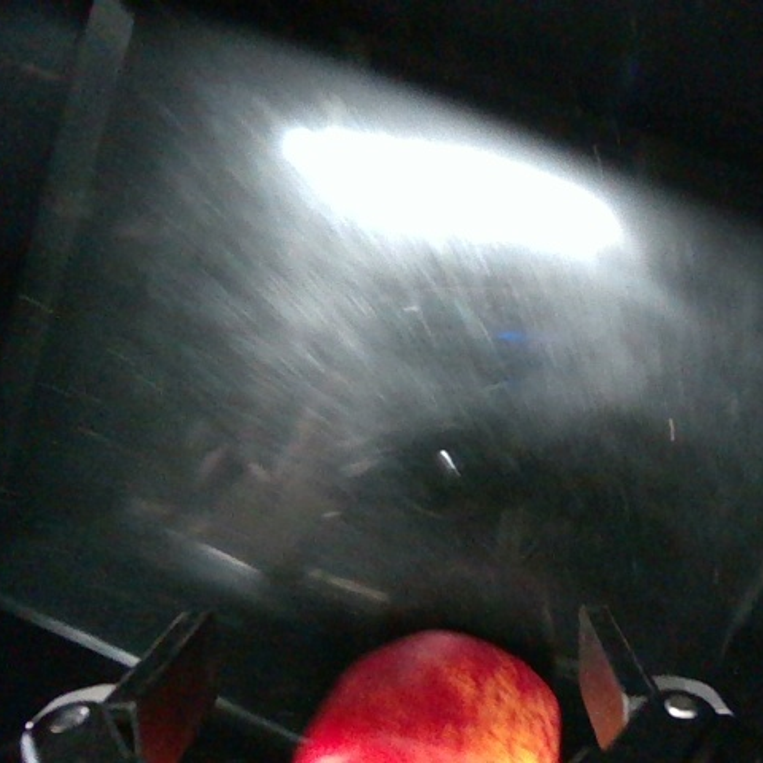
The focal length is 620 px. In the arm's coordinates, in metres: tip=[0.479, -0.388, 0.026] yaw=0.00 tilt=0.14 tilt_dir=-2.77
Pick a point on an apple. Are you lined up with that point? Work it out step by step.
Apple: at (437, 695)
Going straight down, the gripper lands at: (421, 570)
Offset right in the image ≈ 0.010 m
Offset up in the image ≈ -0.019 m
Image right, in the arm's axes = (cos(yaw), sin(yaw)) = (cos(0.00), sin(0.00)) = (1.000, 0.000)
Image up, in the arm's axes = (-sin(yaw), cos(yaw)) = (0.000, 1.000)
Move = offset right * image right + offset up * image up = 0.010 * (1.000, 0.000) + (-0.019) * (0.000, 1.000) = (0.010, -0.019) m
New position = tip + move = (0.479, -0.388) + (0.010, -0.019) = (0.489, -0.407) m
Length of the move = sqrt(0.010^2 + (-0.019)^2) = 0.021 m
Lined up (within 0.02 m)? 0.021 >= 0.02, so no
